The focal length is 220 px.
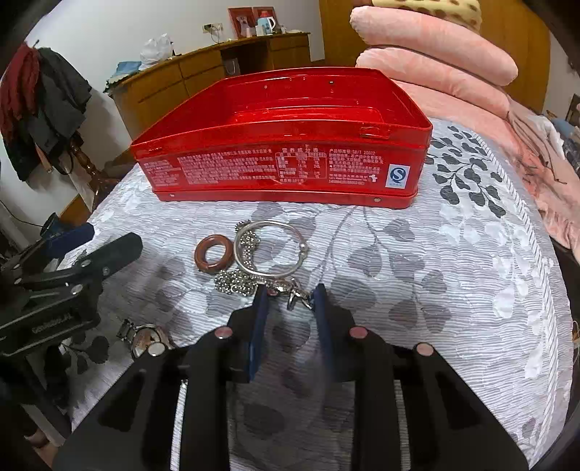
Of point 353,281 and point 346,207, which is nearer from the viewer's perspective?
point 353,281

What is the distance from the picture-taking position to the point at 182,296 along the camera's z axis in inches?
5.22

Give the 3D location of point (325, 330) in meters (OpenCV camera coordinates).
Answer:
(0.013, 0.037, 0.082)

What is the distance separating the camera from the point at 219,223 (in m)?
0.170

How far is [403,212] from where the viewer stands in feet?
0.511

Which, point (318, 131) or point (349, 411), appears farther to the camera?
point (318, 131)

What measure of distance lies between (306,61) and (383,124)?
2.789m

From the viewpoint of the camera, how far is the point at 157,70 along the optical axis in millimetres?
919

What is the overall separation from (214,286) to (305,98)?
0.303m

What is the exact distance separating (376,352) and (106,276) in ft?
0.454

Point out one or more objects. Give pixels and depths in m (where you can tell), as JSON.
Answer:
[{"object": "metal wristwatch", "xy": [145, 339], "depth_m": 0.106}, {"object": "silver bangle", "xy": [270, 250]}, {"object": "brown ring", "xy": [212, 257]}, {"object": "open red tin box", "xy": [290, 152], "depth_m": 0.137}, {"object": "coat rack", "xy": [47, 120]}, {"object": "silver bead chain", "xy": [236, 281]}]

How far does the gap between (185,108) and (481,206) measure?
1.119 feet

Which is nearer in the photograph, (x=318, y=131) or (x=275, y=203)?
(x=318, y=131)

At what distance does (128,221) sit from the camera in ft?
0.621

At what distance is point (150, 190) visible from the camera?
0.218 m

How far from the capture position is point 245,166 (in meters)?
0.152

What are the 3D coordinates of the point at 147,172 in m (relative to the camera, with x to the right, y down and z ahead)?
(-0.133, -0.061, 0.170)

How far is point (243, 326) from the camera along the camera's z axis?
0.275 feet
